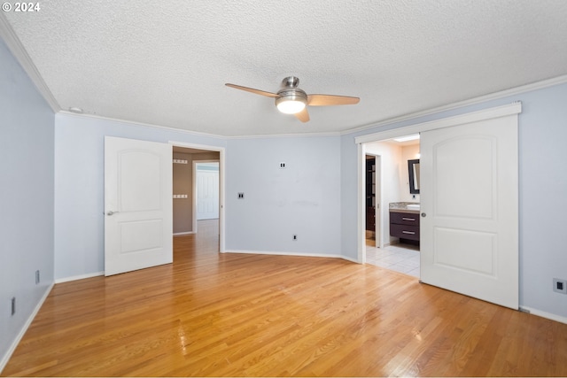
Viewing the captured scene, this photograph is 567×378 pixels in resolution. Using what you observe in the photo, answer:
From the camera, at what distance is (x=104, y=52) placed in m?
1.76

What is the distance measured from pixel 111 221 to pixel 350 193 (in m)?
3.74

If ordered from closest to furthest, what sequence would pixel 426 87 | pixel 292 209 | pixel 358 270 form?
pixel 426 87
pixel 358 270
pixel 292 209

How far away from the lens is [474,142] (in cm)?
267

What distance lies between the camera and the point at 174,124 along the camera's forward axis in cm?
370

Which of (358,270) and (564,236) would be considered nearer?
(564,236)

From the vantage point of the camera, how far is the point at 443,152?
9.55 feet

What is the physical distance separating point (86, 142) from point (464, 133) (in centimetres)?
492

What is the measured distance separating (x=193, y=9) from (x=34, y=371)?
2.56 meters

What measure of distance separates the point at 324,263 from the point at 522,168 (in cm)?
275

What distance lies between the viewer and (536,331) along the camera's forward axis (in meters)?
2.03

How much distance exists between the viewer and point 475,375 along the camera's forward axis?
1.55m

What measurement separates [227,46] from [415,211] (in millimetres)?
4641

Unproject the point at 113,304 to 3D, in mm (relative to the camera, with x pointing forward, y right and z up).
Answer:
(2500, -1824, -1248)

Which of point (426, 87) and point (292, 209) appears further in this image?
point (292, 209)

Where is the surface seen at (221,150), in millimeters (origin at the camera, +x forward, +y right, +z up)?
(4504, -1193, 755)

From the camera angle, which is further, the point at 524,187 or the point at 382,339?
the point at 524,187

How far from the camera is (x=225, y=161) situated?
4.54m

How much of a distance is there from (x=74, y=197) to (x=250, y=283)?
266cm

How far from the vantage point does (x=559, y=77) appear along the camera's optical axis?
84.8 inches

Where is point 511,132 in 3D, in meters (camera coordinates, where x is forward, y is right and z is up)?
(2.43, 2.38, 0.59)

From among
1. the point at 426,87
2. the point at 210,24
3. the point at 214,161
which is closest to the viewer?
the point at 210,24

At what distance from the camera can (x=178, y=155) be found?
6.53 meters
